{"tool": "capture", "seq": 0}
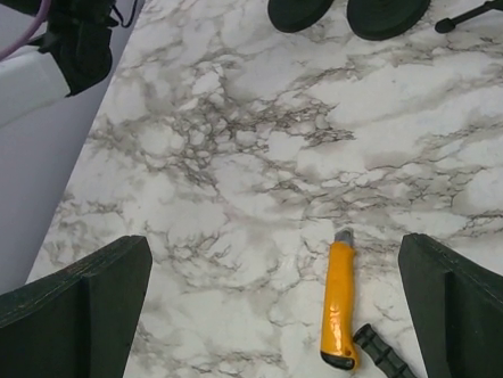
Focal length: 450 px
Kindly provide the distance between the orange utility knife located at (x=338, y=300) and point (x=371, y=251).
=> 2.5 inches
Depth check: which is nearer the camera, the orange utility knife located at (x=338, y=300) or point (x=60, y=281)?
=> point (x=60, y=281)
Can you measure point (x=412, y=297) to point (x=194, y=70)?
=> 26.2 inches
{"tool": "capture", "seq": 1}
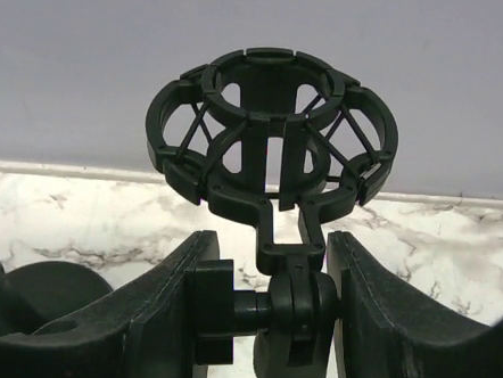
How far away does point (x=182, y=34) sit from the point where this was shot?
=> 11.8 inches
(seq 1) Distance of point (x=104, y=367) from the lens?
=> 2.6 inches
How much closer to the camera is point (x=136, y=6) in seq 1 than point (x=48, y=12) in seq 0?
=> 7.0 inches
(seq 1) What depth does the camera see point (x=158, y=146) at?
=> 6.2 inches
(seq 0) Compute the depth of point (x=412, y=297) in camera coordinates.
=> 5.2 inches
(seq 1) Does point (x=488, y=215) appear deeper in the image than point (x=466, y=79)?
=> yes
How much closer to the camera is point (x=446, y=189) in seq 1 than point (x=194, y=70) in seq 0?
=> 12.3 inches
